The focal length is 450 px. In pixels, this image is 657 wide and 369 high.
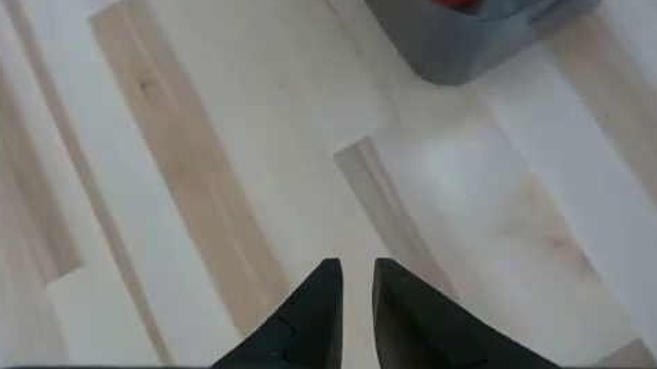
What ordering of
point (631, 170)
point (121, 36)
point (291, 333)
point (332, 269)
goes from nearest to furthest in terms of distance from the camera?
1. point (291, 333)
2. point (332, 269)
3. point (631, 170)
4. point (121, 36)

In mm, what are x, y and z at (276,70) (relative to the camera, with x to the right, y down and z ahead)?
(-31, -65, 260)

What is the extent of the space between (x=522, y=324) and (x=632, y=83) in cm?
14.3

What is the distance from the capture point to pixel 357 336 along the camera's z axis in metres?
0.226

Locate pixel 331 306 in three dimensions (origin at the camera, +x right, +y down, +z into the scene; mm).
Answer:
(0, 21, 78)

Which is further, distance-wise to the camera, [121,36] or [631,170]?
[121,36]

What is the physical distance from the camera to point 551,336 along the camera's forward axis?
0.220 meters

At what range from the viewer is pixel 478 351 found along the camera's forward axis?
0.203ft

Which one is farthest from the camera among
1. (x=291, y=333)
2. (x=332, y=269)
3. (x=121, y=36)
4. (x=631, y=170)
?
(x=121, y=36)

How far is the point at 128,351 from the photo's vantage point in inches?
9.07

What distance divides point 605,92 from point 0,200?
346 mm

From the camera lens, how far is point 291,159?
0.248m

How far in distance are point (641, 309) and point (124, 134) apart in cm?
29.0

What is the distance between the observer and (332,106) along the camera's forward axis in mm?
253

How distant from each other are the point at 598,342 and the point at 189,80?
25.9cm

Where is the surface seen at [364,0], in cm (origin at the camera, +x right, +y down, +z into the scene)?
(2.1, -10.8, 26.6)

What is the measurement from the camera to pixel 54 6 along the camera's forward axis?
11.00 inches

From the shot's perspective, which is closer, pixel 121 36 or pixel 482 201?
pixel 482 201

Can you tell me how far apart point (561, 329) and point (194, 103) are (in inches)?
9.04

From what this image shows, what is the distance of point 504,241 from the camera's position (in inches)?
9.12

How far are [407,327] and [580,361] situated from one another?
0.188m

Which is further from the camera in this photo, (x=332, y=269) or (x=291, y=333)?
(x=332, y=269)

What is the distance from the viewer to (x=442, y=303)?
7.9 centimetres
